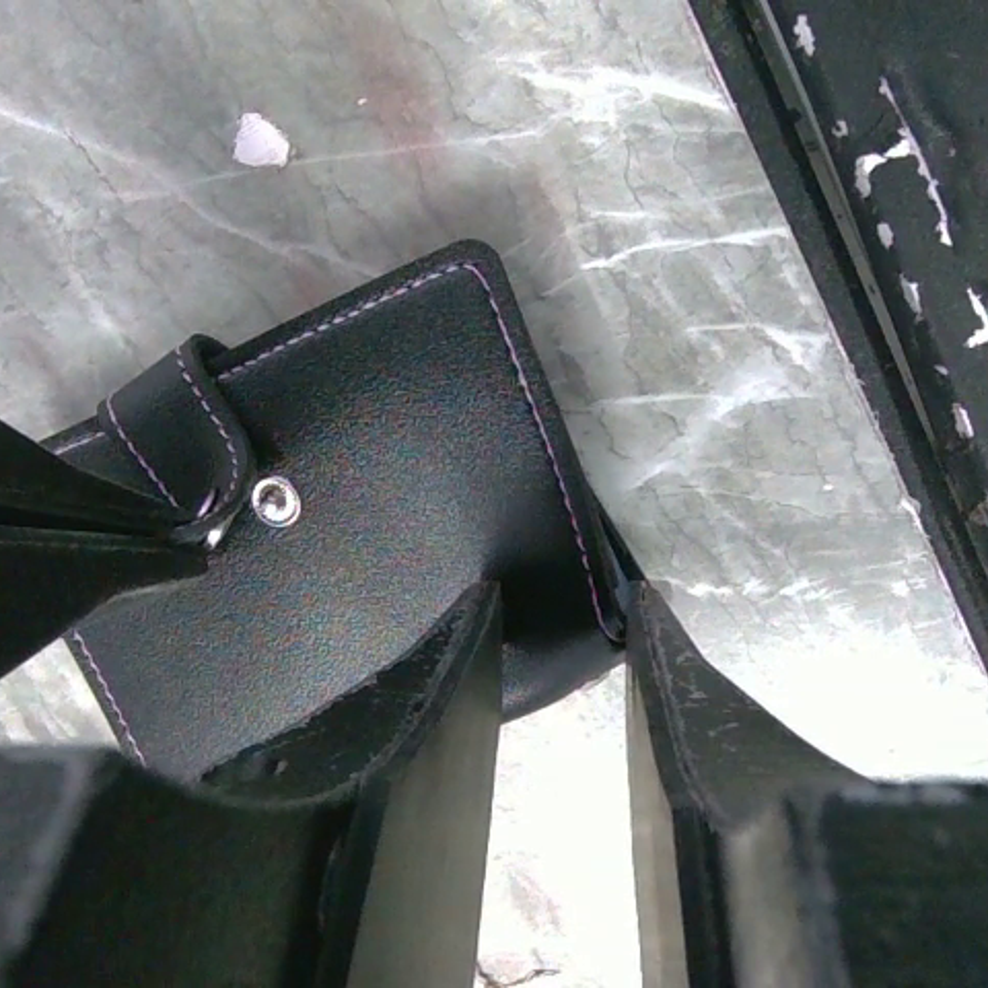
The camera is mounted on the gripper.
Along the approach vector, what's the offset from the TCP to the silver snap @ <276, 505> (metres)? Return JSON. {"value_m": 0.013}
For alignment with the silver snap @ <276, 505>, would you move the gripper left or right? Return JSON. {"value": "left"}
